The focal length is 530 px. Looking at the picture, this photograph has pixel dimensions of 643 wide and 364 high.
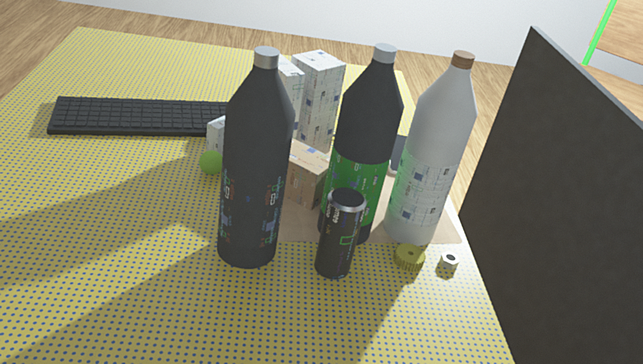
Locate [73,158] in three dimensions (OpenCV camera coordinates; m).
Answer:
(-0.425, -0.041, 0.912)

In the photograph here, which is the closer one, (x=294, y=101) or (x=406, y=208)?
(x=406, y=208)

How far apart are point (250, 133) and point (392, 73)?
0.210 m

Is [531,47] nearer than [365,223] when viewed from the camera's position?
No

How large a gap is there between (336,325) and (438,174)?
0.265 metres

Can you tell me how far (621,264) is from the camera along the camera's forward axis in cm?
97.8

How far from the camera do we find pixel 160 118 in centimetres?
103.2

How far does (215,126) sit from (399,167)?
336 mm

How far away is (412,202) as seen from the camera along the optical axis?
0.818 m

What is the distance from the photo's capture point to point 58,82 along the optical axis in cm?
112.2

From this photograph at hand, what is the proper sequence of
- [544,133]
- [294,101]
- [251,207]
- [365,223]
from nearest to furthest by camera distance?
[251,207], [365,223], [294,101], [544,133]

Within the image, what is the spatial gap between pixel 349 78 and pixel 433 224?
0.641 meters

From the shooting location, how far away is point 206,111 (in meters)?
1.083

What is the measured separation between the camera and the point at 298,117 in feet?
3.108

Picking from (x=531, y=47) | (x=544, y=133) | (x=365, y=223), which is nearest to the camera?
(x=365, y=223)

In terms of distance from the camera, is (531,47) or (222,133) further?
(531,47)

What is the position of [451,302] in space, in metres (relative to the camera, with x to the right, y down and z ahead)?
(0.189, 0.175, 0.772)

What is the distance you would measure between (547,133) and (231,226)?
893mm

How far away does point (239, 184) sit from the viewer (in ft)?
2.228

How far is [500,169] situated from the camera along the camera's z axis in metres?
1.517

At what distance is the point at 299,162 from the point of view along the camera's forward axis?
87.4 cm

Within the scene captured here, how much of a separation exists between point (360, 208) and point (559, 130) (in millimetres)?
746

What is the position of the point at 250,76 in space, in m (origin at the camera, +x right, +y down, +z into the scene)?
(-0.084, -0.124, 0.629)
